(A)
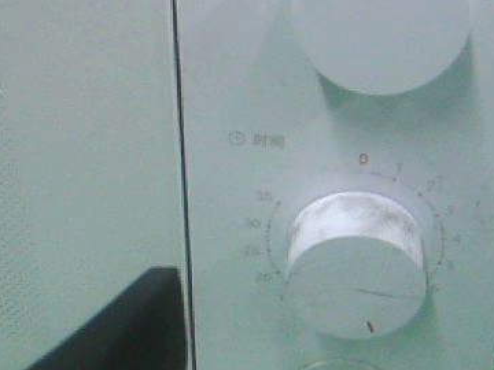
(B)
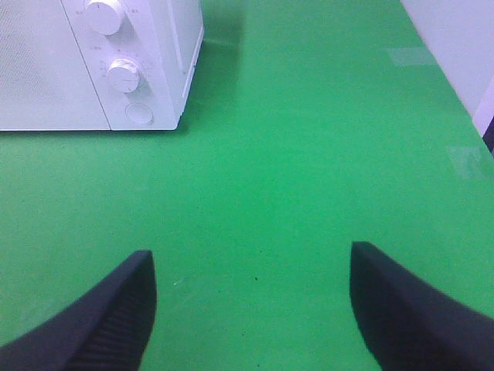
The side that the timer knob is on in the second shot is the left.
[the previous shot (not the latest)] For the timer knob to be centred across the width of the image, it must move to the left.
